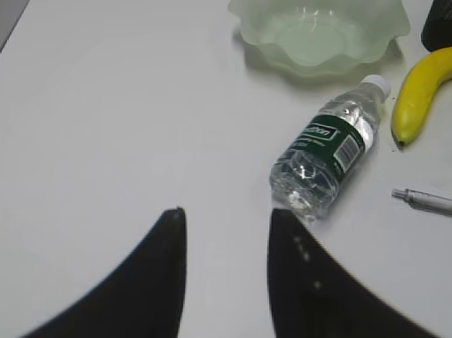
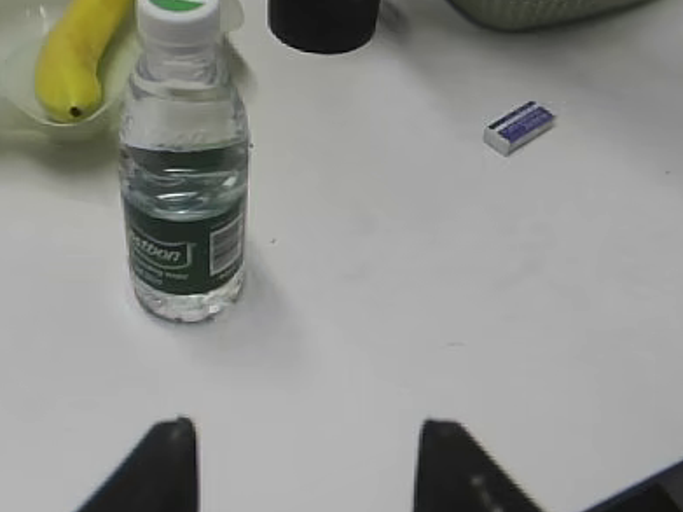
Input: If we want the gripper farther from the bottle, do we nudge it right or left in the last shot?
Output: right
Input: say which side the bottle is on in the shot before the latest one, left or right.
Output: right
